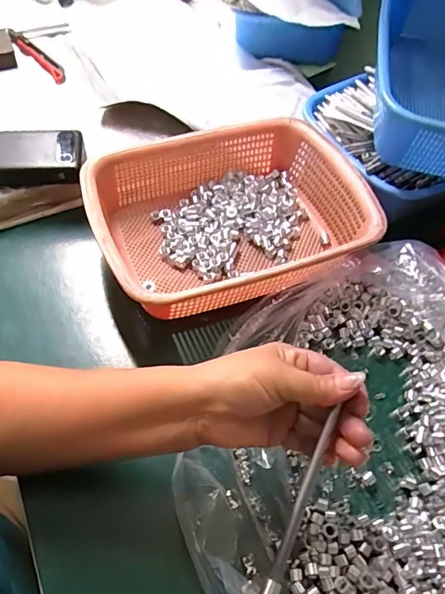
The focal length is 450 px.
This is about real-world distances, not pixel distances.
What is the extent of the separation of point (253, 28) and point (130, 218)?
15.33 inches

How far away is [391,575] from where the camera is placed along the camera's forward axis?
1.150 ft

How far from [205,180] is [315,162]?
13.7 centimetres

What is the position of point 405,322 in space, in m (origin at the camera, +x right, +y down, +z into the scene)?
(0.192, 0.029, 0.484)

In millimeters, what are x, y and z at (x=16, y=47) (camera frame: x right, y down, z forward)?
(-317, -375, 708)

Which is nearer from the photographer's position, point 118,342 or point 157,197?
point 118,342

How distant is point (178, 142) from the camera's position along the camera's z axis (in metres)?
0.536

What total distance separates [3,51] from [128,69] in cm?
21.2

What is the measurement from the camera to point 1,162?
50.6 centimetres

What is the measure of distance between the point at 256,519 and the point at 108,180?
15.36 inches

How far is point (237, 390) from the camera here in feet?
0.987

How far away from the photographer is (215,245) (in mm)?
527

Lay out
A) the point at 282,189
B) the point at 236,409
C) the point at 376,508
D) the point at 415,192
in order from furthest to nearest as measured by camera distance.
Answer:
the point at 282,189 → the point at 415,192 → the point at 376,508 → the point at 236,409

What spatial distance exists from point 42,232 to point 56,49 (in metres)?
0.389

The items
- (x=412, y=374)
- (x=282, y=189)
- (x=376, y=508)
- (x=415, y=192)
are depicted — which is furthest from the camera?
(x=282, y=189)

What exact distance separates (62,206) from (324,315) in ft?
1.109

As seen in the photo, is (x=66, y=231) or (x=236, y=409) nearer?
(x=236, y=409)

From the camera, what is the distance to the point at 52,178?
0.520 meters

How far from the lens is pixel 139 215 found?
21.62 inches

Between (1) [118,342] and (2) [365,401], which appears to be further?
(1) [118,342]

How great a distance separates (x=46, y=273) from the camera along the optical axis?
0.499m

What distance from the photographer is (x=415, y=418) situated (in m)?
0.439

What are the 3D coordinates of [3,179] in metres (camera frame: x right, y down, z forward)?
(-0.251, -0.131, 0.510)
